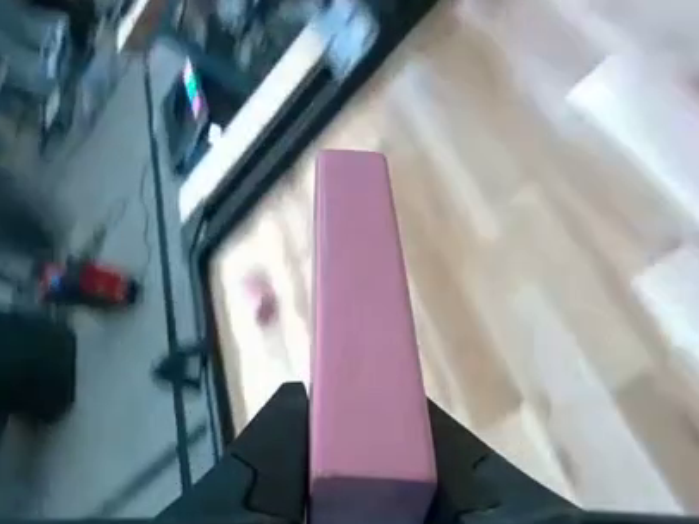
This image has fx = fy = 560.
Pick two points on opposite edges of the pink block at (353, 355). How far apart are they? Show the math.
True size ~ 1.5 cm
Edge pixels: (314, 355), (418, 356)
Size in pixels = sqrt((418 - 314)**2 + (356 - 355)**2) = 104 px
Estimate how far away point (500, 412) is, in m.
0.356
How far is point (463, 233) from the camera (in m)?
0.420
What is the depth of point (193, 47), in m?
1.584
